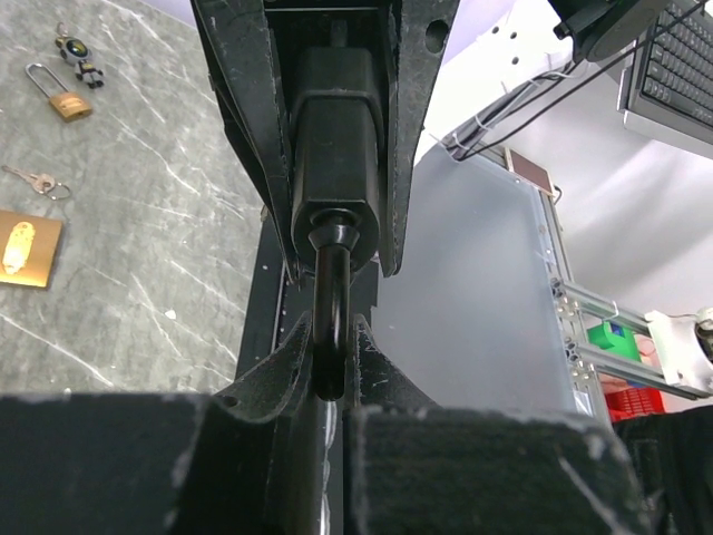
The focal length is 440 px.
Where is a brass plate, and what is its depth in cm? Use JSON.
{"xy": [28, 236], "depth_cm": 37.1}
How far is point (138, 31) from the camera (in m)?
0.55
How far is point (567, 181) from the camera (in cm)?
104.5
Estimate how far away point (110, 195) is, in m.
0.44
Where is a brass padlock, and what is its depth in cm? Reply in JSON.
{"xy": [68, 103], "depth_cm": 44.9}
